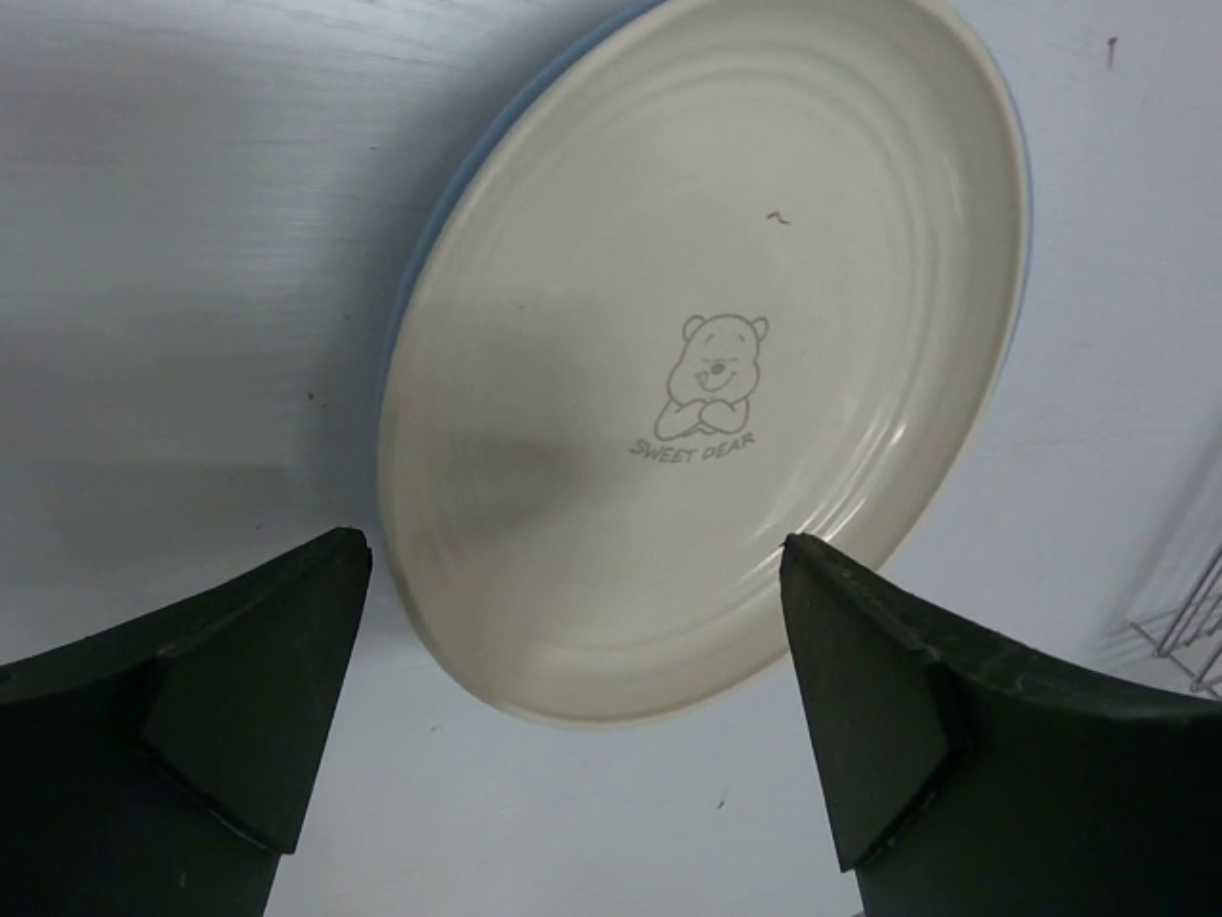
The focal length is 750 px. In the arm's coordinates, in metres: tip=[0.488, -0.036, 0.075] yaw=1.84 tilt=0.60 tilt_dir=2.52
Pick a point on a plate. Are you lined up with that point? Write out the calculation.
Plate: at (715, 285)
Where the gripper would land if it went straight down: (489, 453)
Offset right in the image ≈ 0.065 m
Offset up in the image ≈ 0.032 m
Image right, in the arm's axes = (cos(yaw), sin(yaw)) = (cos(1.84), sin(1.84)) = (-0.266, 0.964)
Image up, in the arm's axes = (-sin(yaw), cos(yaw)) = (-0.964, -0.266)
Move = offset right × image right + offset up × image up = 0.065 × (-0.266, 0.964) + 0.032 × (-0.964, -0.266) = (-0.048, 0.054) m
New position = tip + move = (0.488, -0.036) + (-0.048, 0.054) = (0.440, 0.018) m
Distance to move = √((-0.048)² + 0.054²) = 0.072 m
Lined up (within 0.02 m)? 0.072 ≥ 0.02, so no
